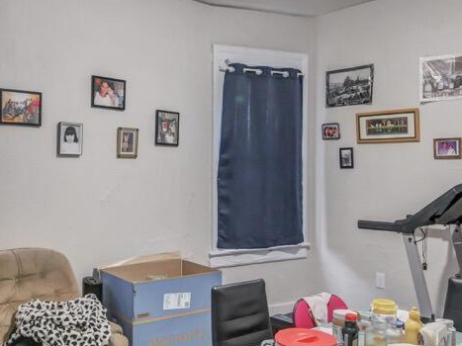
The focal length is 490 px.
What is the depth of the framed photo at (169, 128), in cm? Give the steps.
Opposite edges: (167, 110), (167, 147)
Real size: about 29.4 cm
Apparent size = 147 - 110 = 37 px
Distance from the camera = focal length * real size / apparent size = 490 * 29.4 / 37 = 389.4 cm
